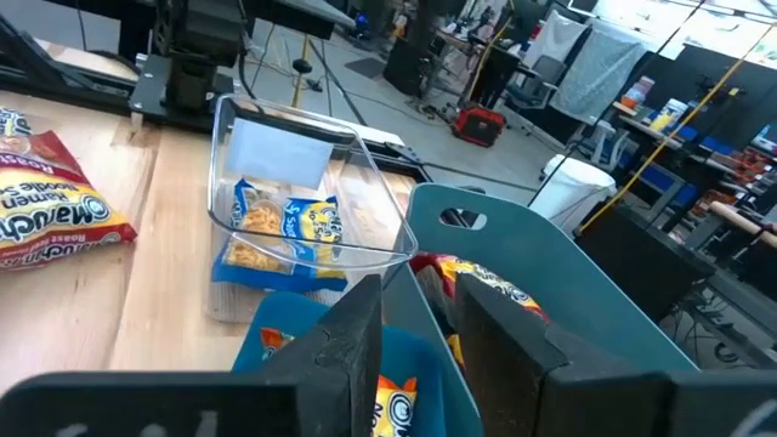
If the camera turned toward the larger teal bin at 519,244 and badly overshot, from which edge of the view would the larger teal bin at 519,244 leave, right or left?
=> left
If some code reports x(the blue-and-yellow noodle packet at 295,217) < x(the orange Maruchan noodle packet at 61,220) for this photo, which way across the image, left or right, does its x-axis run?
=> left
To spot the larger teal bin at 519,244 near the end of an edge-to-edge sweep of the photo, should the sweep begin at the left or right edge?
=> left
Swiping the orange Maruchan noodle packet at 61,220 away from the gripper: left or right, from the camera's view?
=> left
